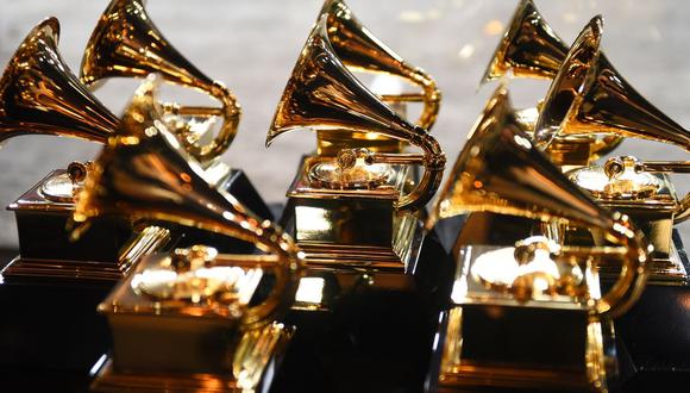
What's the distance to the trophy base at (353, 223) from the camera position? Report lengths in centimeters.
115.4
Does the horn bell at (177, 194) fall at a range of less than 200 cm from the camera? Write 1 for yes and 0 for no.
1
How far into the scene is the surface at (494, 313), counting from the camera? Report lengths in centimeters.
98.6
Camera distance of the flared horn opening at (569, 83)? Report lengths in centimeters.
118.8
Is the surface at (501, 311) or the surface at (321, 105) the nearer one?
surface at (501, 311)
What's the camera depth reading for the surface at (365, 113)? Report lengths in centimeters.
116.9
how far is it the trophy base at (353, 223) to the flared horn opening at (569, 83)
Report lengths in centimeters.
21.4
